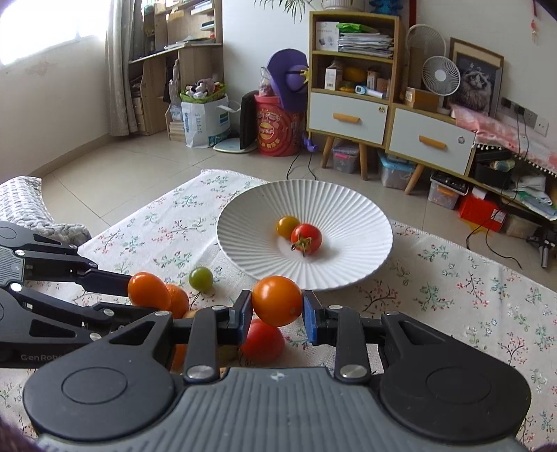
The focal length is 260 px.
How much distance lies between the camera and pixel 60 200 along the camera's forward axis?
110.3 cm

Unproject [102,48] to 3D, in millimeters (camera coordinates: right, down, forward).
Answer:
(-1459, -1577, 1356)

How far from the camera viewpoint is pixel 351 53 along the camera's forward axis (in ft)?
2.724

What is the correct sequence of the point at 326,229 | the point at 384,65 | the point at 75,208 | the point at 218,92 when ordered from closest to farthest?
the point at 326,229 < the point at 384,65 < the point at 75,208 < the point at 218,92

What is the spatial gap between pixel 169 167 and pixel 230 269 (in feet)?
4.097

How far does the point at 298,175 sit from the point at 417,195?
0.576 metres

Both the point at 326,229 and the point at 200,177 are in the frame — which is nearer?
the point at 326,229

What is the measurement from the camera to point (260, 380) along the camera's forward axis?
0.176ft

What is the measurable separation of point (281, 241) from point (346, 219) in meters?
0.092

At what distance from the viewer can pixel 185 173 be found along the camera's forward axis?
1.252m

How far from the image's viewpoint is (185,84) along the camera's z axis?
1389mm

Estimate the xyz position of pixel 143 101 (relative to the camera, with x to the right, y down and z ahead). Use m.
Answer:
(-1.073, -1.093, 1.688)

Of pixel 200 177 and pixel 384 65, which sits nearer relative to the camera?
pixel 200 177

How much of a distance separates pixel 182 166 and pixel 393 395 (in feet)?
4.784

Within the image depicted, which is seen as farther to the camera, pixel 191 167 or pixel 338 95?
pixel 191 167

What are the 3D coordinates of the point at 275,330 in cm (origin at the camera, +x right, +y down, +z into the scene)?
(-0.1, 7.8, 20.4)

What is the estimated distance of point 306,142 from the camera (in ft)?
4.090

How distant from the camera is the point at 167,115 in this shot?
1.603 m

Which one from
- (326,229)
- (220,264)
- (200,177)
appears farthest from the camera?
(200,177)

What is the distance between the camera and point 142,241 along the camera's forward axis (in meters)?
0.336

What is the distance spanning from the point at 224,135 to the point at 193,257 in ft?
4.736

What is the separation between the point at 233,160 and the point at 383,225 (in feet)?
3.862

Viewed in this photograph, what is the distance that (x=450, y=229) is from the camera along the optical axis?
2.876ft
